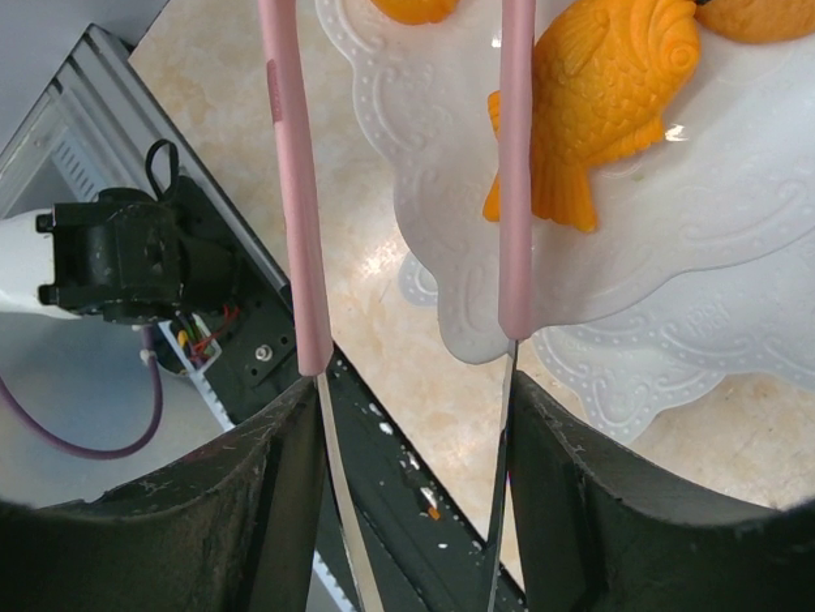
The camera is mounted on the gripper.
Prompt: Reading this photo left to right like a line of text, which comes first, the orange-yellow pastry near (756, 15) or the fish-shaped orange pastry near (618, 47)?
Response: The fish-shaped orange pastry

Prompt: If horizontal pixel positions are counted from the image's left edge, is the fish-shaped orange pastry near (618, 47)'s value larger or smaller than the gripper's?
Response: Larger

Prompt: After mirroring the image left-to-right, is the orange-yellow pastry near (756, 15) on the right or left side?
Response: Left

